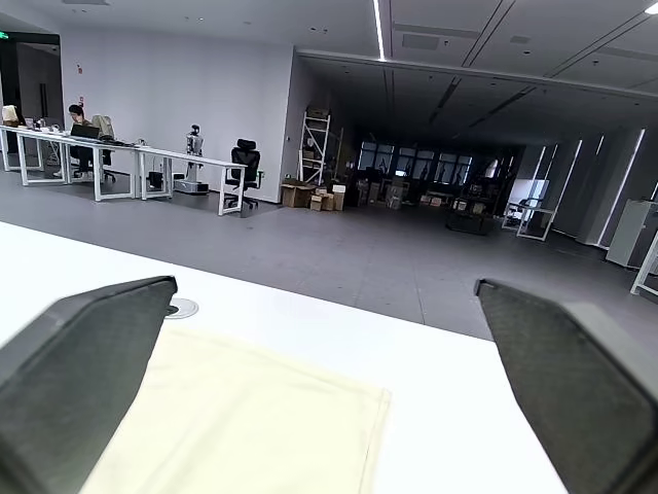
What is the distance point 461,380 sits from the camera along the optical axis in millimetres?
377

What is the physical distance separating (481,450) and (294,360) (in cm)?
20.5

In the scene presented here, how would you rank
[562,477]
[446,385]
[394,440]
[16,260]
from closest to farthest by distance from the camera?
[562,477], [394,440], [446,385], [16,260]

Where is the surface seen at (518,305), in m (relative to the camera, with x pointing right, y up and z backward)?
(0.048, -0.010, -0.079)

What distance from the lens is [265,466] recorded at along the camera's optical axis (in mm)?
239

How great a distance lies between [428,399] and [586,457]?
12.14 inches

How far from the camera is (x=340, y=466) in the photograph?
0.817ft

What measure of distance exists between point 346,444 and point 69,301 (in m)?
0.264

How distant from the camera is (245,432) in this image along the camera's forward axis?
26.5 cm

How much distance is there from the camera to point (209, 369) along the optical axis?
0.332 metres

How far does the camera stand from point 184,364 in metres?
0.334

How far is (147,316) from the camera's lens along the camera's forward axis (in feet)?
0.278

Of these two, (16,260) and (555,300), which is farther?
(16,260)

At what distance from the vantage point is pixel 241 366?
1.125ft

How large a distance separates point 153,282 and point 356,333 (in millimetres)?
373

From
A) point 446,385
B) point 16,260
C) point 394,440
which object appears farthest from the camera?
point 16,260

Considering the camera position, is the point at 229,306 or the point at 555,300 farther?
the point at 229,306

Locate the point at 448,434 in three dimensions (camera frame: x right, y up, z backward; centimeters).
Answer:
(11.4, -16.1, -29.6)

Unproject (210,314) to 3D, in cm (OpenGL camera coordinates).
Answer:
(-16.4, -6.9, -43.4)

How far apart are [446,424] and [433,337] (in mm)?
167

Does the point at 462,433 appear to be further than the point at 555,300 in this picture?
Yes

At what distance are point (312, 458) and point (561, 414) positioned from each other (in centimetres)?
23.6

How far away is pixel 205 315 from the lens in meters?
0.430
